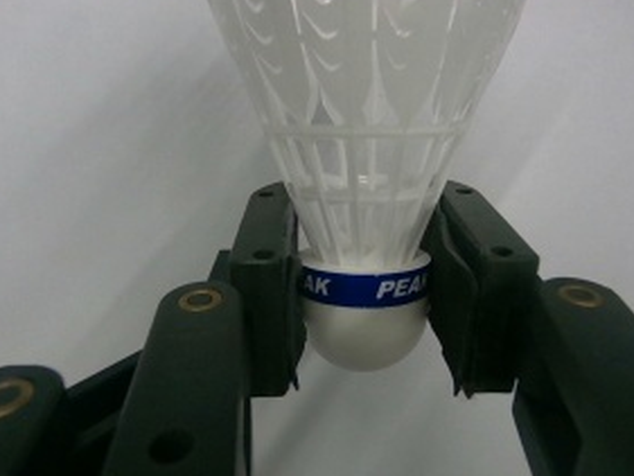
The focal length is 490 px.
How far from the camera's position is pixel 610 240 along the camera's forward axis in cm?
14.9

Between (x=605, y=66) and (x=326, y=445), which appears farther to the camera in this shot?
(x=605, y=66)

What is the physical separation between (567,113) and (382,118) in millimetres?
115

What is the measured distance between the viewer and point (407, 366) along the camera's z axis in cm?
13.5

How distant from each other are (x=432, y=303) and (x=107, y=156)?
0.310ft

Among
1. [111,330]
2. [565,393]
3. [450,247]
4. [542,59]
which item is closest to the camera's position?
[565,393]

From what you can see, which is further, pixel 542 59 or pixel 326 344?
pixel 542 59

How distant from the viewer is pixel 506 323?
76 millimetres

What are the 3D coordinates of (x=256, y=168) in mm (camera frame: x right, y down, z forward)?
(-17, -19, 137)

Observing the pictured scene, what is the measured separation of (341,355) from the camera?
89 millimetres

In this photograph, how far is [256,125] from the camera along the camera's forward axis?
0.455 feet

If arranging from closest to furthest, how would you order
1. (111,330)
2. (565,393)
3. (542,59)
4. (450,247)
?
1. (565,393)
2. (450,247)
3. (111,330)
4. (542,59)

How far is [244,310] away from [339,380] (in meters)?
0.065

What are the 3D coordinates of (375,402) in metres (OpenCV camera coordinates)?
(0.016, 0.045, 0.132)

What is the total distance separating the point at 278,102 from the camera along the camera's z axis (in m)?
0.067

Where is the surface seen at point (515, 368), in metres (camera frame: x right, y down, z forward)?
(0.033, 0.022, 0.080)

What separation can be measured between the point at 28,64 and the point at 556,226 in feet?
0.515

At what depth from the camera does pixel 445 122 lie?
6.8 cm

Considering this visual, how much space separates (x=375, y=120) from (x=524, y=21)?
0.120 metres

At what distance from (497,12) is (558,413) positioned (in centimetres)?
5.7

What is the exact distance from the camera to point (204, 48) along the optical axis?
5.51 inches

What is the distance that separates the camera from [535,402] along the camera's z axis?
0.245ft

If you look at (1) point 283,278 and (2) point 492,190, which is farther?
(2) point 492,190
